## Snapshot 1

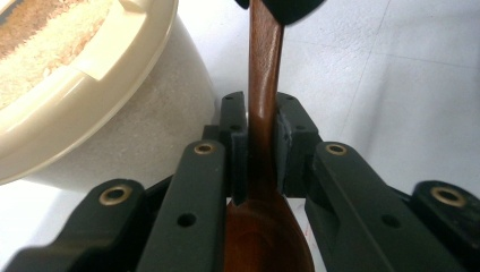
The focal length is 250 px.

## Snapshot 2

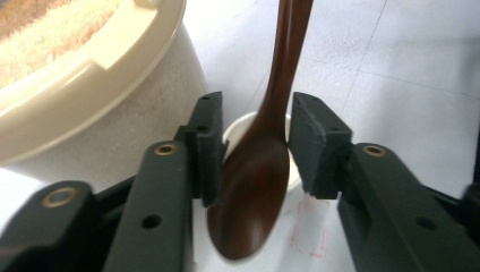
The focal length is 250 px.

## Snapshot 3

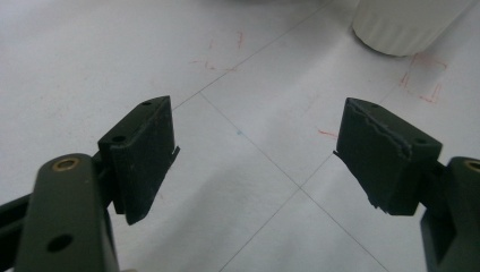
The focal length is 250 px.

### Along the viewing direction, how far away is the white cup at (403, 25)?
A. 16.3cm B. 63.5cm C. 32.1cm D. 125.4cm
A

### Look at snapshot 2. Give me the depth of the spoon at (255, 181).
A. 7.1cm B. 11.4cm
B

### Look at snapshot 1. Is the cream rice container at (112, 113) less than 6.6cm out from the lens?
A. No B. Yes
A

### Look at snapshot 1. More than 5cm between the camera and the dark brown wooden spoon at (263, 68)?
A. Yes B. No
A

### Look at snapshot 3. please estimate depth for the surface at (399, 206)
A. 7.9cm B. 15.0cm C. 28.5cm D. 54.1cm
A

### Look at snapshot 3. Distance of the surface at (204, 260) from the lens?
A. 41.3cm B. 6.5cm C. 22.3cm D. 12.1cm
D

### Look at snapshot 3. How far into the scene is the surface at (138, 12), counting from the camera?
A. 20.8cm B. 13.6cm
A

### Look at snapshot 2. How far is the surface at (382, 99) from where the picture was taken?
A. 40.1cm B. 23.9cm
B

